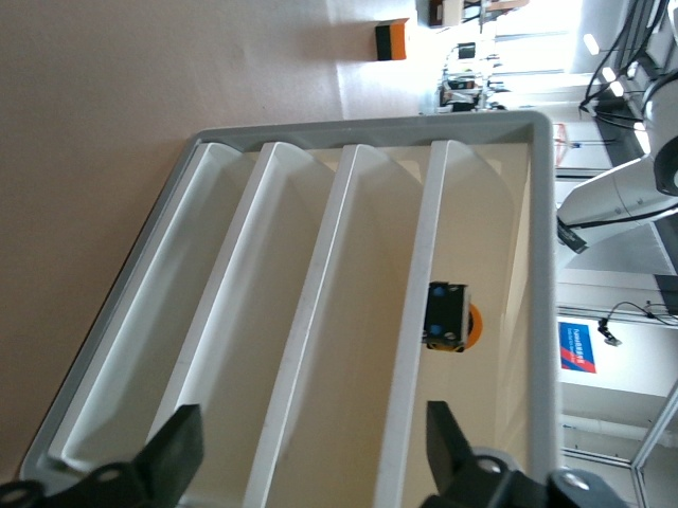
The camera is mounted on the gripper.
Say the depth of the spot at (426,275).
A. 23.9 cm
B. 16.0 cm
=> A
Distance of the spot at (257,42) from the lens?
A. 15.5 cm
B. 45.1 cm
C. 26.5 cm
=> B
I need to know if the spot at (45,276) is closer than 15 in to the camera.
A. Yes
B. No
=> A
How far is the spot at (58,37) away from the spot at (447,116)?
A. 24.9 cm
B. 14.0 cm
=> A
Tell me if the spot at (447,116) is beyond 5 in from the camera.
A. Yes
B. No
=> A
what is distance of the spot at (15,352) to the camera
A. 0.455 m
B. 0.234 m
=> B
